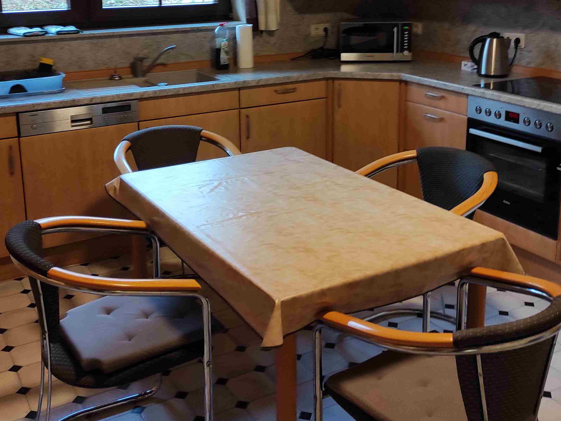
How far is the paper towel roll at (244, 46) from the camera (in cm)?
438.3
